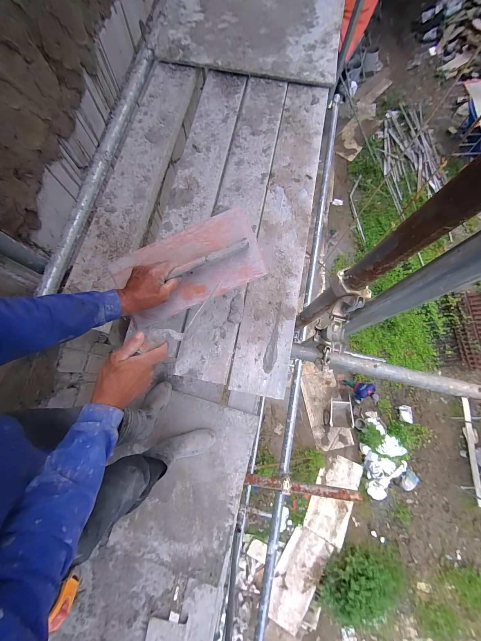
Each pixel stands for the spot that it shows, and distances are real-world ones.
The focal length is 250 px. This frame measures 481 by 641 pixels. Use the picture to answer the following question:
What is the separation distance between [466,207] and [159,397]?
1.149 meters

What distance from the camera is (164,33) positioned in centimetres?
83.1

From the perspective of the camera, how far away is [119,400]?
394 millimetres

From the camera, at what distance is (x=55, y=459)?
0.334 metres

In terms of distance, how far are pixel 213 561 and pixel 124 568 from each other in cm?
36.4

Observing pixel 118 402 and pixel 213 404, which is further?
pixel 213 404

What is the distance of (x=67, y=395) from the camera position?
3.803 ft

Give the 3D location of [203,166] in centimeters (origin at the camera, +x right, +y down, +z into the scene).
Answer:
(-11.7, -48.9, 79.2)

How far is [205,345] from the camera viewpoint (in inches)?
26.68

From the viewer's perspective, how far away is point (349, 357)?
2.352ft

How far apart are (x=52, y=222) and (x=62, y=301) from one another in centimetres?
70.6

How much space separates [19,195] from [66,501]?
85.1cm

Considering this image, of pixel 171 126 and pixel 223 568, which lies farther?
pixel 223 568

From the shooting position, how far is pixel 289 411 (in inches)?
49.89

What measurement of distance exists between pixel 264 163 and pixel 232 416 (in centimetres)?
100.5

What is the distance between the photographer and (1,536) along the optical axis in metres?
0.277

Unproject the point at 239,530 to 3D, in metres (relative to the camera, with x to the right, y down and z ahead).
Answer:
(-0.009, 1.876, 2.232)

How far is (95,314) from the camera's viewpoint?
433mm

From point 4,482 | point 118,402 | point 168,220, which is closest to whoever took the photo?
point 4,482

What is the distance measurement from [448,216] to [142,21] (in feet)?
4.637

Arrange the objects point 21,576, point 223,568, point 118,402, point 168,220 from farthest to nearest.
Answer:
point 223,568
point 168,220
point 118,402
point 21,576

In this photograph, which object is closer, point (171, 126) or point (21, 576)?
point (21, 576)

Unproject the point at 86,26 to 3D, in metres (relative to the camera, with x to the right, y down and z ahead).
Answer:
(-0.503, -0.958, 0.816)
